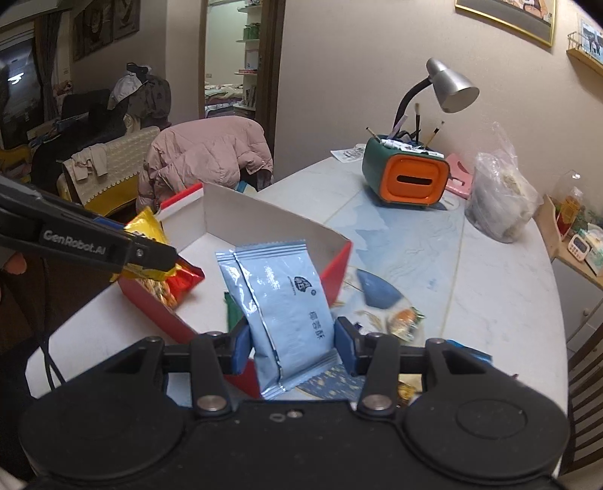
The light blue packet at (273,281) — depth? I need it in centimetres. 14.2 centimetres.
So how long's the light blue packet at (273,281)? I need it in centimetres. 7.5 centimetres.
